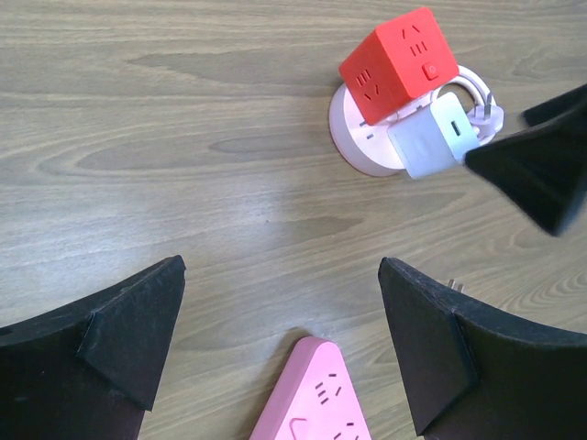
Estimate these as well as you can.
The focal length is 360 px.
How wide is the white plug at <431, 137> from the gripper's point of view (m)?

0.061 metres.

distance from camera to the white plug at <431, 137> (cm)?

28.1 centimetres.

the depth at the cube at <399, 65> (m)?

0.258 metres.

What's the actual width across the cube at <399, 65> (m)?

0.058 metres.

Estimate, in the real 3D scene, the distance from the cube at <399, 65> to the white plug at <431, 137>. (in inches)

2.4 inches.

